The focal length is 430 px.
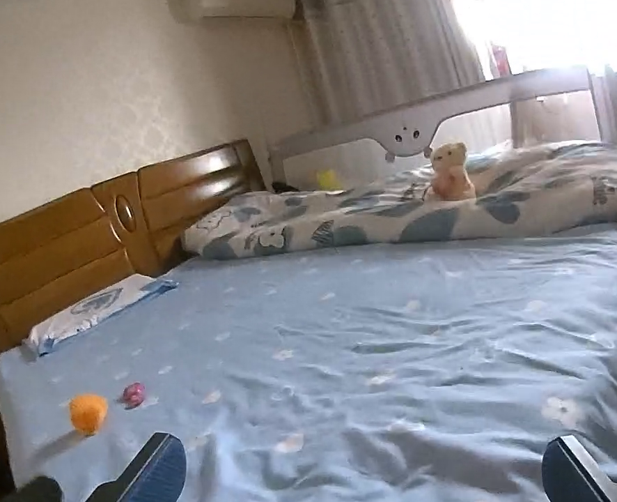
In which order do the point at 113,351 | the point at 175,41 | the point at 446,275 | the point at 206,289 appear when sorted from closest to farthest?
the point at 446,275, the point at 113,351, the point at 206,289, the point at 175,41

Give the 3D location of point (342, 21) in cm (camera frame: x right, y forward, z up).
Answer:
(17.8, 251.1, 150.2)

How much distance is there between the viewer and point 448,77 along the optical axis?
216.7 cm

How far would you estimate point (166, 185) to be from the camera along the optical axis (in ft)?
6.79

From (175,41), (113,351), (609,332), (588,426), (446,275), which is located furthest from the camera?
(175,41)

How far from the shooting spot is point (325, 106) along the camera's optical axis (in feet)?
9.22

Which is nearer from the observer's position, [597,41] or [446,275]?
[446,275]

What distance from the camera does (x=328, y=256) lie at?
131.3cm

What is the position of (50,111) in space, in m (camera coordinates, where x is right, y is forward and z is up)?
(-1.254, 1.737, 0.713)

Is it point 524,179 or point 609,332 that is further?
point 524,179

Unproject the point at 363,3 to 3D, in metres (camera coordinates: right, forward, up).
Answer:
(0.291, 2.352, 1.559)

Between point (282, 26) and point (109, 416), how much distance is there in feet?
9.01

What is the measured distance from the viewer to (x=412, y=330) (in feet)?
2.08

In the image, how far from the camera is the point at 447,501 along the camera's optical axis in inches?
10.18

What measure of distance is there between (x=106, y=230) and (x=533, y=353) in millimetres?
1870

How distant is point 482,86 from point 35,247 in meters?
1.96

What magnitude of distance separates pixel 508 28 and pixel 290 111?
1.44m

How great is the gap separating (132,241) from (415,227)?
1.34 m

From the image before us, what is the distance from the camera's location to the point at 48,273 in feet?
5.39

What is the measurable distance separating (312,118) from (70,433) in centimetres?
253.7

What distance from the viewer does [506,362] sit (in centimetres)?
41.4

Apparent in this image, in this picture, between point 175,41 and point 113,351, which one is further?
point 175,41

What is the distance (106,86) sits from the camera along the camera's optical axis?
193.0 cm
